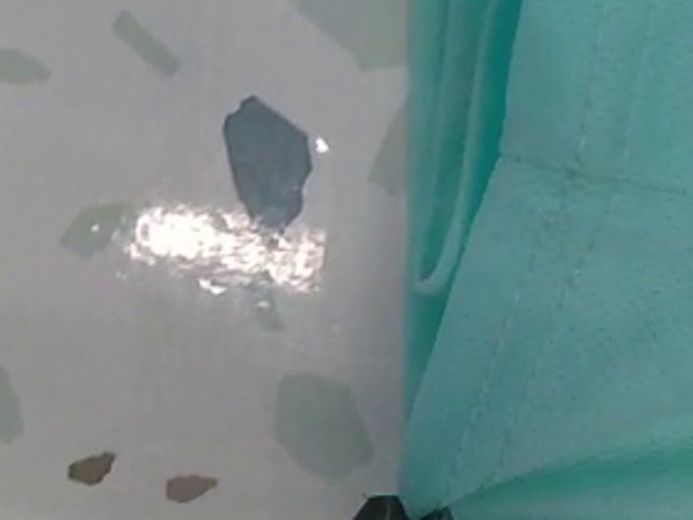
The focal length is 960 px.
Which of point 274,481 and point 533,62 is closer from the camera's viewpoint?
point 533,62

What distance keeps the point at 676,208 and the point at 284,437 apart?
72 mm

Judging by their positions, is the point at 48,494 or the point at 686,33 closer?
the point at 686,33

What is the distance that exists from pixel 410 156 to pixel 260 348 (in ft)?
0.128

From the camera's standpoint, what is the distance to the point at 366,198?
0.146 metres

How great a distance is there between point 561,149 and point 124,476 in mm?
90

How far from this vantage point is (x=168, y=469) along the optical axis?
163 millimetres

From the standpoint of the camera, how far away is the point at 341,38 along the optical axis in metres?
0.140

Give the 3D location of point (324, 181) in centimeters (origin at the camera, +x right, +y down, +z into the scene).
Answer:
(-0.3, -1.1, 14.6)

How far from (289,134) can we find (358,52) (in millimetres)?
15

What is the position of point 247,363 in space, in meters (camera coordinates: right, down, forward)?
(-0.015, 0.017, 0.156)

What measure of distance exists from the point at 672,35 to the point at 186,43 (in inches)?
2.69

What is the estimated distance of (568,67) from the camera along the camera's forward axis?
136 millimetres

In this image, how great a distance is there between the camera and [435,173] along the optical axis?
14.3cm

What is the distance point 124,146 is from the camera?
0.488 ft

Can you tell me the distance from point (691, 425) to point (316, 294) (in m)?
0.062

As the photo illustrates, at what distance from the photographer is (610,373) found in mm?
144

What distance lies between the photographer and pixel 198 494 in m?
0.163

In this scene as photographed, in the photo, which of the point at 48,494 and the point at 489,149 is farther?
the point at 48,494

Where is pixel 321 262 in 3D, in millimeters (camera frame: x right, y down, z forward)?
(-3, 1, 149)

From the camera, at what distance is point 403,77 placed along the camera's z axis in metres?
0.140
